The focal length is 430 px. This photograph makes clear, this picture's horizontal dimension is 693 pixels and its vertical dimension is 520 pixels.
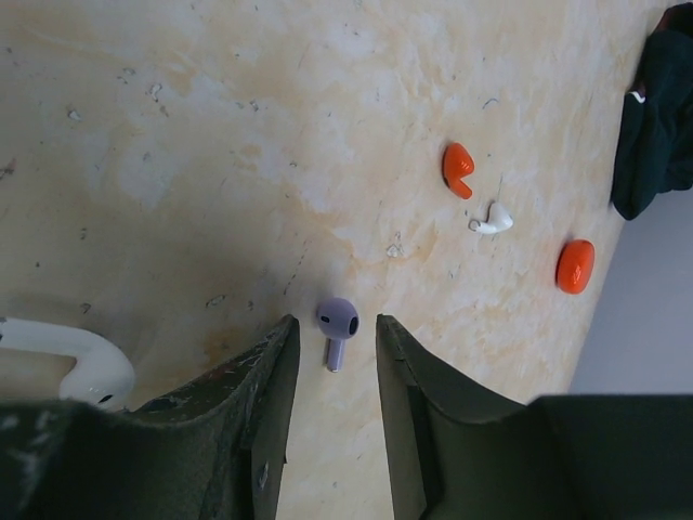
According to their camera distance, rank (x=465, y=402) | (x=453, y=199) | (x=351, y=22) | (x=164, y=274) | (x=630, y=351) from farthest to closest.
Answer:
(x=630, y=351)
(x=453, y=199)
(x=351, y=22)
(x=164, y=274)
(x=465, y=402)

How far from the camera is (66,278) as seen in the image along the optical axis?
9.7cm

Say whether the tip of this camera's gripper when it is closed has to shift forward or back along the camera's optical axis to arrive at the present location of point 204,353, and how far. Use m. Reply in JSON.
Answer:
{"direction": "back", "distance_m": 0.021}

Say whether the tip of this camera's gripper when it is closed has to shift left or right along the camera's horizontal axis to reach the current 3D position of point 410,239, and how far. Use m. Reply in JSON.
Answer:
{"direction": "right", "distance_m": 0.033}

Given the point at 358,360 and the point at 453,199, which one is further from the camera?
the point at 453,199

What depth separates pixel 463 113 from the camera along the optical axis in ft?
0.669

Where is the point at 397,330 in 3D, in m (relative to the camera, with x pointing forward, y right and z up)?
(0.123, 0.015, -0.020)

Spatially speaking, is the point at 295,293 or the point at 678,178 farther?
the point at 678,178

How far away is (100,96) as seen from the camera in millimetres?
93

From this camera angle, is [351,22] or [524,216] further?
[524,216]

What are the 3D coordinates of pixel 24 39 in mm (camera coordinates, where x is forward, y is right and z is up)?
(82, -63, 44)

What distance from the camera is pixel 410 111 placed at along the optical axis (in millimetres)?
174

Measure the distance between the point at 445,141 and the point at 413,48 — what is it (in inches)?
1.83

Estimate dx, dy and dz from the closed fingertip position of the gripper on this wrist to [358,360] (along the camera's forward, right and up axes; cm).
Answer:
(3.8, 0.9, -2.2)

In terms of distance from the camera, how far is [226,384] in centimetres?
8.5

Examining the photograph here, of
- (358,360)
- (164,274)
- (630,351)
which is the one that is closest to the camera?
(164,274)

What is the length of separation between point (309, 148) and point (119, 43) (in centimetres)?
6.1

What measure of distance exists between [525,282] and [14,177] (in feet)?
1.021

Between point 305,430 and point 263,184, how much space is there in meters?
0.101

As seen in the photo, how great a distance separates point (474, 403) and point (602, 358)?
0.577 metres

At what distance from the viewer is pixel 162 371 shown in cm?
11.9

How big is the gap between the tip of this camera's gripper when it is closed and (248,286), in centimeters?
3.4

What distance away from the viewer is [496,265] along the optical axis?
273 mm

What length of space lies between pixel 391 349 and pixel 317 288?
0.184ft

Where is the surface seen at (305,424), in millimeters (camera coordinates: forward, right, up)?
(170, -16, -64)

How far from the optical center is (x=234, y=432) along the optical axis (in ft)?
0.218

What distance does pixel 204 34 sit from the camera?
10.7 centimetres
